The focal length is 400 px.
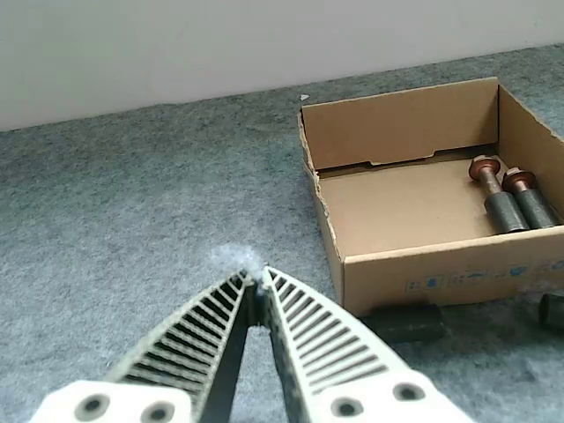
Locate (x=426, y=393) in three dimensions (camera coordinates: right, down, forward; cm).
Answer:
(2.7, 3.3, 7.4)

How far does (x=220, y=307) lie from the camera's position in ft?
0.358

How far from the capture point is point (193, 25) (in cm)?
39.9

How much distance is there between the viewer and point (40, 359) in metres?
0.230

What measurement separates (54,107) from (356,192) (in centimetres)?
35.3

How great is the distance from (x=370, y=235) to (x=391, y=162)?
0.255 feet

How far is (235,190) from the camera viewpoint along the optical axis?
0.322 m

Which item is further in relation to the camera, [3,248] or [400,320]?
[3,248]

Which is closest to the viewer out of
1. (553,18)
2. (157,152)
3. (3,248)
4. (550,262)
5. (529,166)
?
(550,262)

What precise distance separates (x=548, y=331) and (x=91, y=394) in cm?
22.1

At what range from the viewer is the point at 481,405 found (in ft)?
0.608

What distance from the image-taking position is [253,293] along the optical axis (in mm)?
122

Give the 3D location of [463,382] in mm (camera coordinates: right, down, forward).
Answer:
(88, 83, 194)

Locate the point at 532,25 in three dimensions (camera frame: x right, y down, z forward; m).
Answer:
(0.271, -0.202, 0.428)

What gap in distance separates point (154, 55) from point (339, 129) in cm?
23.1

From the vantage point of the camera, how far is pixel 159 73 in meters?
0.427

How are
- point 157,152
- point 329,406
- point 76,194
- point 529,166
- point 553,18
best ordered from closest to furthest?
point 329,406, point 529,166, point 76,194, point 157,152, point 553,18

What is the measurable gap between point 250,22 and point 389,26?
0.474 ft

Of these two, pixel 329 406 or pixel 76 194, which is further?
pixel 76 194

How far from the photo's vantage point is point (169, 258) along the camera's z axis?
0.276 m

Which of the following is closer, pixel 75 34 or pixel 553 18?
pixel 75 34

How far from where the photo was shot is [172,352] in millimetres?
92

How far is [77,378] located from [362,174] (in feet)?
0.766
